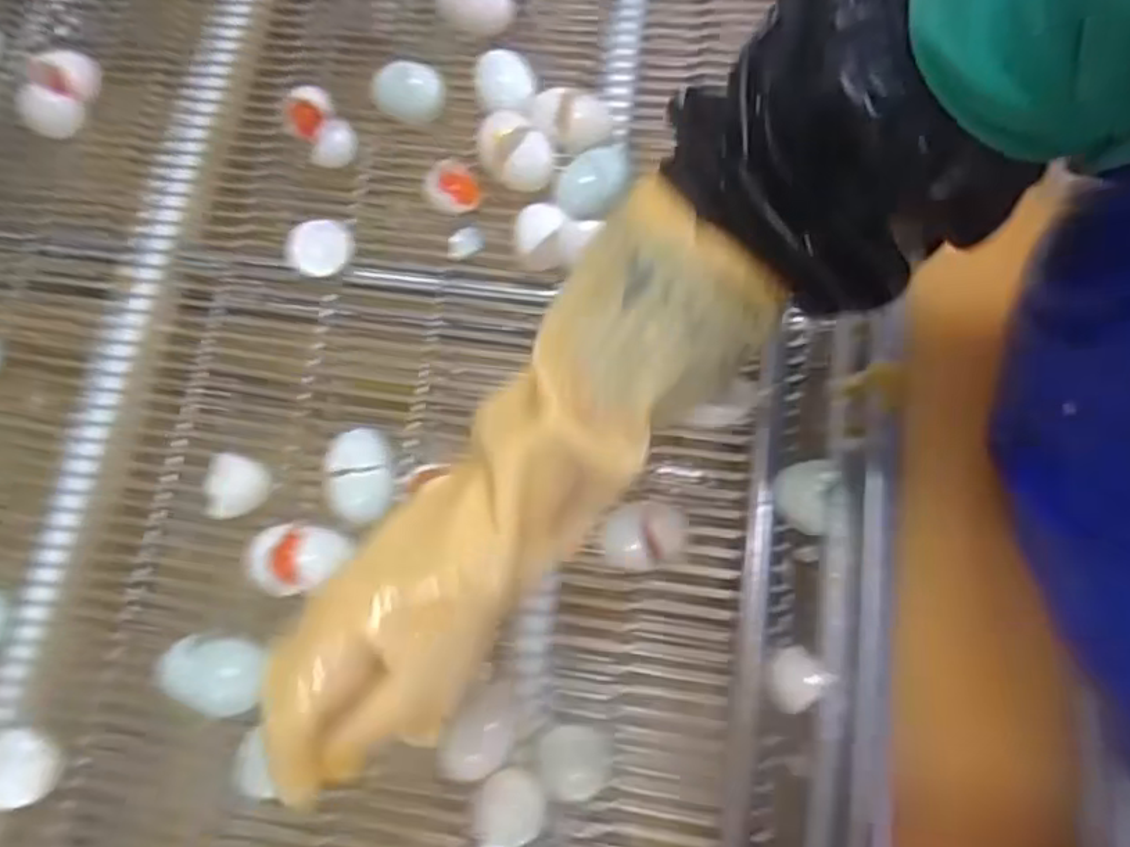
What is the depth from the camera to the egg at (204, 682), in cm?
48.3
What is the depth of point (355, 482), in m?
0.493
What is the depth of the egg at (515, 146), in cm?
57.3
